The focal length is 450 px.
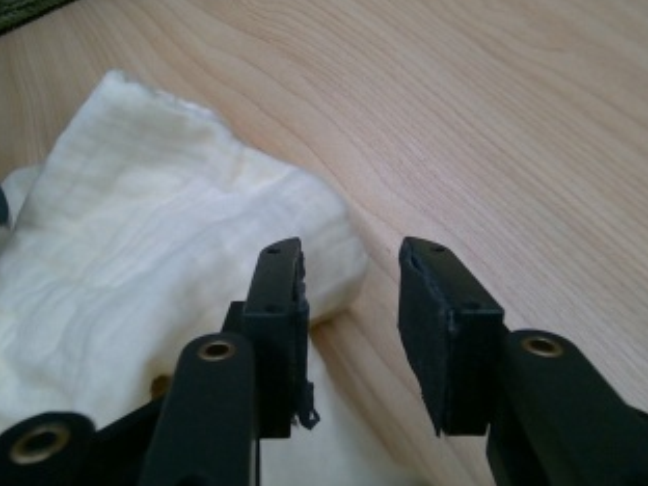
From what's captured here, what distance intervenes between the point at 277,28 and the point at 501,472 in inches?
8.76

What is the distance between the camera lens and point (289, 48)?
0.220m

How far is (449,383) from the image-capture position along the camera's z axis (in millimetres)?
73

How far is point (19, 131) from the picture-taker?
0.216 metres

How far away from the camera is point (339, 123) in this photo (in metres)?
0.191

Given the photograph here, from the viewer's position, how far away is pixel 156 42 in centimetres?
23.8

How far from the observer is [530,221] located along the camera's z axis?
0.157 meters

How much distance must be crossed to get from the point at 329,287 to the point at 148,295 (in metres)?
0.046

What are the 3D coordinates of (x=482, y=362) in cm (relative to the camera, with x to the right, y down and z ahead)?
(2.5, 1.9, 7.2)

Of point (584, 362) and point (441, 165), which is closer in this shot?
point (584, 362)

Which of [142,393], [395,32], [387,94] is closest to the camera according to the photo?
[142,393]

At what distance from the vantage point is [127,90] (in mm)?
139

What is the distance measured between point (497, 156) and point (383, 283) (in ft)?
0.223

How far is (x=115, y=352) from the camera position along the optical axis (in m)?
0.098

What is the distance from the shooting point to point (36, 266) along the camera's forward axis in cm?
13.6

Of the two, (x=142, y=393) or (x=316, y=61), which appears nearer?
(x=142, y=393)

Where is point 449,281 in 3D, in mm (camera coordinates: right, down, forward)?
(22, 7, 80)

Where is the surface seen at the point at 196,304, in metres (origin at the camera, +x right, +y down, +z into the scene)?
(-0.030, 0.015, 0.107)

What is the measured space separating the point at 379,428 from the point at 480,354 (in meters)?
0.070

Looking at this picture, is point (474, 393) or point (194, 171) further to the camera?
point (194, 171)

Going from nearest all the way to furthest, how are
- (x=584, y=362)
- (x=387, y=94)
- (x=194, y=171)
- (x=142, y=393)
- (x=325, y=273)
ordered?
(x=584, y=362), (x=142, y=393), (x=325, y=273), (x=194, y=171), (x=387, y=94)

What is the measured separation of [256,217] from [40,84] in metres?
0.188

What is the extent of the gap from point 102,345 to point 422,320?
7.0 cm
